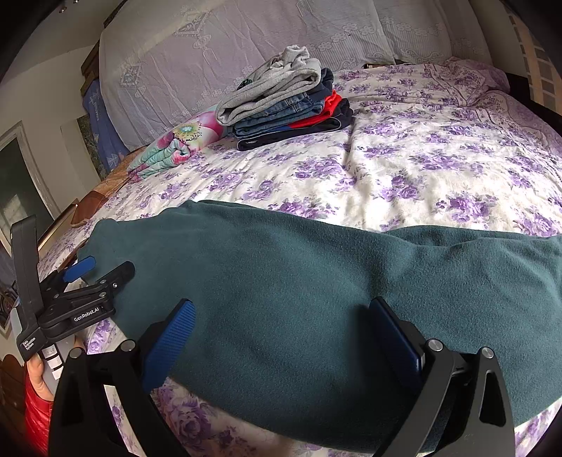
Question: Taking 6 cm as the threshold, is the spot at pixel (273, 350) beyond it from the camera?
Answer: Yes

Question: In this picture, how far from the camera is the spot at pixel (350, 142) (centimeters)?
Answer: Around 30 cm

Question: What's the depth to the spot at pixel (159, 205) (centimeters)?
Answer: Around 38 cm

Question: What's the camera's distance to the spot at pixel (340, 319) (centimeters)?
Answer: Around 10 cm

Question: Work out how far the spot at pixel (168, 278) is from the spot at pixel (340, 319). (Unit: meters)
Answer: Around 0.15 m

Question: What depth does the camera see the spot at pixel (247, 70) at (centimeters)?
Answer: Around 68 cm

